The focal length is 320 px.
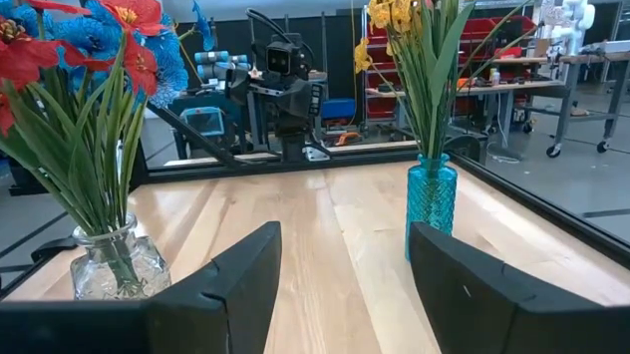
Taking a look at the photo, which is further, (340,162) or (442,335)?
(340,162)

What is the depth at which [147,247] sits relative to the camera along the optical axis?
28.0 centimetres

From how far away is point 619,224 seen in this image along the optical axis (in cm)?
203.5

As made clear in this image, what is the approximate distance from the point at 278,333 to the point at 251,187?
0.41m

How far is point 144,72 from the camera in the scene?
17.7 centimetres

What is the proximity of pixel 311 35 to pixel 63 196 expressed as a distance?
15.092 feet

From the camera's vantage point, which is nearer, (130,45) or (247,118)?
(130,45)

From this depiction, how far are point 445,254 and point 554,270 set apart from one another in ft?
1.24

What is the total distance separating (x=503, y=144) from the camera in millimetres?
3790

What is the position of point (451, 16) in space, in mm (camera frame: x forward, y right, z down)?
(283, 120, -142)

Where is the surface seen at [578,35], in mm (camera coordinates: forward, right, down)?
(3040, 2519, -1351)

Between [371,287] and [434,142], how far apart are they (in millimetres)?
174

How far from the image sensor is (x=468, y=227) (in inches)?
18.29

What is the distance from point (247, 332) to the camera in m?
0.07

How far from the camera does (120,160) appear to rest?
24.1 centimetres

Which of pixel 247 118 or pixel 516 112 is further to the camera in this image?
pixel 516 112

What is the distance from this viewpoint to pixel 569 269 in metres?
0.36

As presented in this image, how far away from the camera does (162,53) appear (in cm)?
19.4

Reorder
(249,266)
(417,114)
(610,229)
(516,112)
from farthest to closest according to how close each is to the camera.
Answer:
1. (516,112)
2. (610,229)
3. (417,114)
4. (249,266)

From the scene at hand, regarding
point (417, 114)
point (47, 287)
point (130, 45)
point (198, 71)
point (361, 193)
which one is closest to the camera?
point (130, 45)

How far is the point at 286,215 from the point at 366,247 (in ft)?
0.53

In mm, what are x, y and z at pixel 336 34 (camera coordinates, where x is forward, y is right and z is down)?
(4313, 288, -1912)

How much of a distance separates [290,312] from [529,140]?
15.167 ft
